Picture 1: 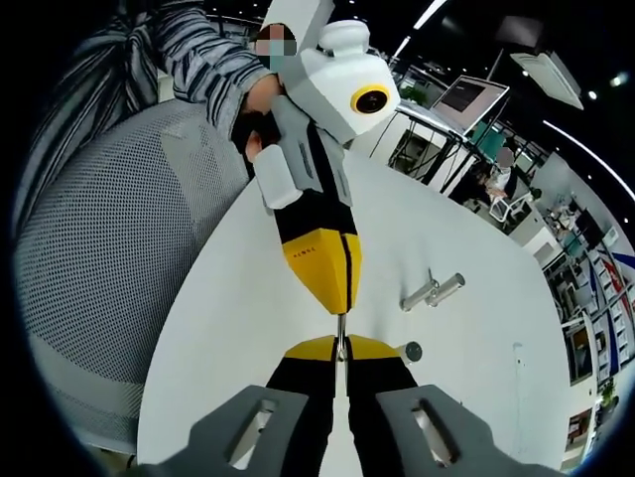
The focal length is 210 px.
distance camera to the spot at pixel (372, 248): 30.4 cm
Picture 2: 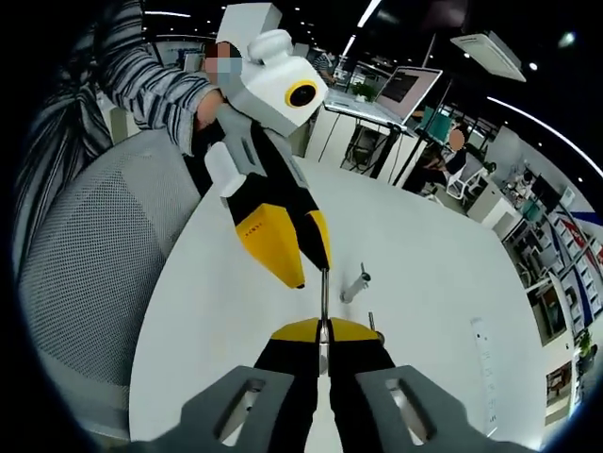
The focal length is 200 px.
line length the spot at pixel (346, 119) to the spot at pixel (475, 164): 165.3 cm
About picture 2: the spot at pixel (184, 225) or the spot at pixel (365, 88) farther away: the spot at pixel (365, 88)
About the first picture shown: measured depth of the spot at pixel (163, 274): 18.6 cm
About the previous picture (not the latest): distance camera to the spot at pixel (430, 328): 24.6 cm
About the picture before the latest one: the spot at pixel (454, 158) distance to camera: 163.7 cm
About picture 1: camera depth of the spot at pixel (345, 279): 10.7 cm
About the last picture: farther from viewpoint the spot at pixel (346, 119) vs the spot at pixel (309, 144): the spot at pixel (309, 144)
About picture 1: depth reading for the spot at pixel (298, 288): 22.9 cm
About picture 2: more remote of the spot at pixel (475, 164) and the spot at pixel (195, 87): the spot at pixel (475, 164)
